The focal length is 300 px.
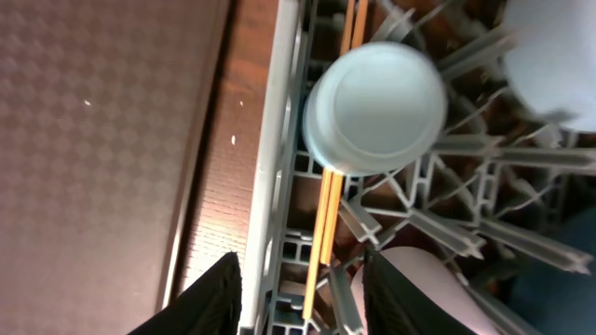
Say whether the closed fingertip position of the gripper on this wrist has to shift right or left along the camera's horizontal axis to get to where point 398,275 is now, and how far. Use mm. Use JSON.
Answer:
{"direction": "right", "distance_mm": 26}

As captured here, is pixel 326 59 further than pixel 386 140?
Yes

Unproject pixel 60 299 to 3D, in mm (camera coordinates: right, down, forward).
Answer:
(-196, 112, 250)

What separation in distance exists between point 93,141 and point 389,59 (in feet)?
0.767

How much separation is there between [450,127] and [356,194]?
3.35 inches

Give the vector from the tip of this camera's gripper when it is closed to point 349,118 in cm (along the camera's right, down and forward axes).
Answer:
(2.4, -5.6, 3.8)

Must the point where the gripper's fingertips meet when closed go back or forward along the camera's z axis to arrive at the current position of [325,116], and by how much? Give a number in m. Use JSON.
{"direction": "forward", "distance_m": 0.039}

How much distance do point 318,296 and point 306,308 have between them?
0.87 inches

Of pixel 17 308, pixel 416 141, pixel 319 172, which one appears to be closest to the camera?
pixel 416 141

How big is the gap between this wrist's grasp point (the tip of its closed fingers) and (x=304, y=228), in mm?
144

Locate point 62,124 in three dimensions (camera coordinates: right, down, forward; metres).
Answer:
(-0.188, -0.034, 0.242)

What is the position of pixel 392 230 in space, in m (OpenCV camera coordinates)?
(0.072, 0.048, 0.224)

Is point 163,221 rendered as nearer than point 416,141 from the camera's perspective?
No

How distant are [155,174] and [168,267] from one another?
77mm

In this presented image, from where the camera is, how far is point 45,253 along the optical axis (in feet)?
0.814

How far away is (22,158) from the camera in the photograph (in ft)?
0.801

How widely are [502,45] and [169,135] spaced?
23.3 cm

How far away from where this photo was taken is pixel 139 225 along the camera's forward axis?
245 mm

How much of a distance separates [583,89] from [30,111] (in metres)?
0.368

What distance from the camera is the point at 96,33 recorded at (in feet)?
0.781

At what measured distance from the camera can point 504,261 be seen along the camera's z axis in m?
0.228

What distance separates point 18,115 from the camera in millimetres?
243

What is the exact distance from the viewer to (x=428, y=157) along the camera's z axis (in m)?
0.223

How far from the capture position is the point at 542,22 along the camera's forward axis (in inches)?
5.92

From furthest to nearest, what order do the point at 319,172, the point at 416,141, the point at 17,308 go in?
the point at 17,308, the point at 319,172, the point at 416,141

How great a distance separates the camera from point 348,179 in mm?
225

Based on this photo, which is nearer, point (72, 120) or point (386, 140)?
point (386, 140)
